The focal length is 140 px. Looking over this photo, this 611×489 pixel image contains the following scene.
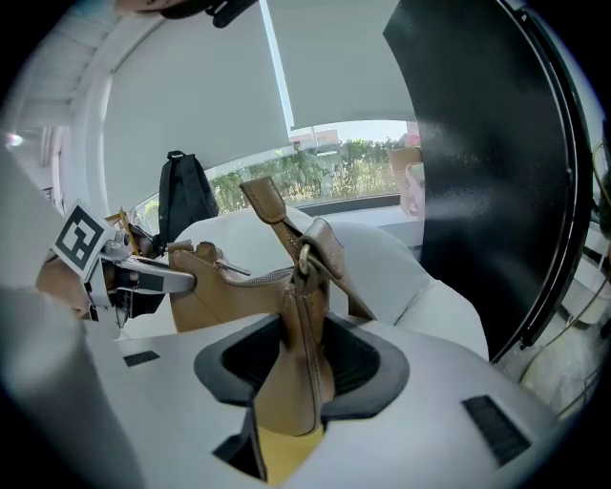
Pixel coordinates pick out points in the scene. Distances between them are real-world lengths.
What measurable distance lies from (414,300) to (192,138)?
42.34 inches

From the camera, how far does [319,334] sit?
88 mm

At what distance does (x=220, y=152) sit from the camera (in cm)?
58.4

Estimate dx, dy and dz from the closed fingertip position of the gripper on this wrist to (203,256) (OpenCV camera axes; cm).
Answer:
(-12.7, -3.3, 6.1)

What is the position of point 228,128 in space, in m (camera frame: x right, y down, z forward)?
(-0.365, -0.545, 0.538)

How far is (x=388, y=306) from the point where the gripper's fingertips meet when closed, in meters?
0.197

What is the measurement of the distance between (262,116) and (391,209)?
737mm

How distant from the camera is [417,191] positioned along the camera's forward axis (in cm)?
40.0

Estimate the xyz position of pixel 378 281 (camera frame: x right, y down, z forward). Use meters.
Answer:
(0.131, 0.070, 0.234)

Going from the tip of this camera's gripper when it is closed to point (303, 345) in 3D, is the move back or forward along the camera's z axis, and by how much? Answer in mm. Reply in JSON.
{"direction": "back", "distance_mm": 20}

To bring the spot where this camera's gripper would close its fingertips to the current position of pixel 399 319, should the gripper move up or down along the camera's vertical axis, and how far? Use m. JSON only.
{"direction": "down", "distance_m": 0.084}

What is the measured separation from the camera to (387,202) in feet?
2.186

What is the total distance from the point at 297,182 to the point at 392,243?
60.6 cm

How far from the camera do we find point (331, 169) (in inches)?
26.80

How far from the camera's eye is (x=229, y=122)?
20.68 inches

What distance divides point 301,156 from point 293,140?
0.320 ft

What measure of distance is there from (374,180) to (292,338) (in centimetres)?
79.6

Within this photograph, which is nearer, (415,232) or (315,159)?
(415,232)

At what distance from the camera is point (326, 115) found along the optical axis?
479 millimetres

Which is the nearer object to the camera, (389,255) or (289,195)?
(389,255)

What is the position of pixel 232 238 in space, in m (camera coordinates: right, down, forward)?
(-0.181, -0.008, 0.339)

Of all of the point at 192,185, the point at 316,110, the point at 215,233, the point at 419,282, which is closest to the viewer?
the point at 419,282

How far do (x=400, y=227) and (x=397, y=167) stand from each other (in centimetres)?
26.6

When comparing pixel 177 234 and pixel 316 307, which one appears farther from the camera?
pixel 177 234

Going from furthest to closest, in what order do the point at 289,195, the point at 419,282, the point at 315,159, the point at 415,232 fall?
the point at 289,195, the point at 315,159, the point at 415,232, the point at 419,282

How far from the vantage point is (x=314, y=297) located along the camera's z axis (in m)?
0.085

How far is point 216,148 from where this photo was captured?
574mm
